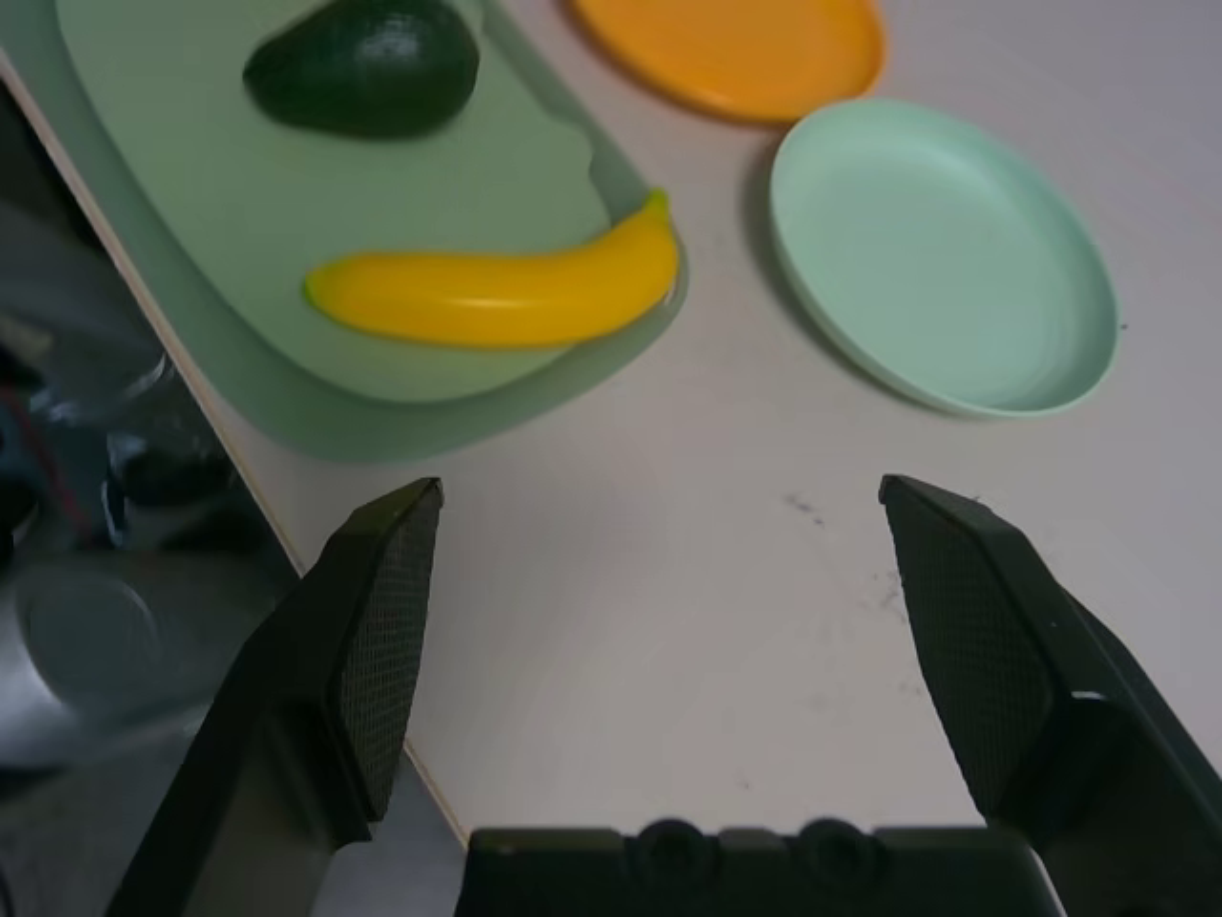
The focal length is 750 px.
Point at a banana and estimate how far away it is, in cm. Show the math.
Location: (575, 295)
Edges: (346, 324), (678, 252)
Apparent span = √((678 − 346)² + (324 − 252)²) = 340 px
Physical span ≈ 13.9 cm
Depth = focal length × physical span ÷ apparent span = 750 × 13.9 ÷ 340 = 30.7 cm
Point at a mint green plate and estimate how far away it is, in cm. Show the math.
Location: (936, 256)
Edges: (802, 122), (1080, 400)
Apparent span = √((1080 − 802)² + (400 − 122)²) = 393 px
Physical span ≈ 19.1 cm
Depth = focal length × physical span ÷ apparent span = 750 × 19.1 ÷ 393 = 36.5 cm
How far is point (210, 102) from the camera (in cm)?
31.7
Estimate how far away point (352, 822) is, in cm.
8.8
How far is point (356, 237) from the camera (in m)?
0.309
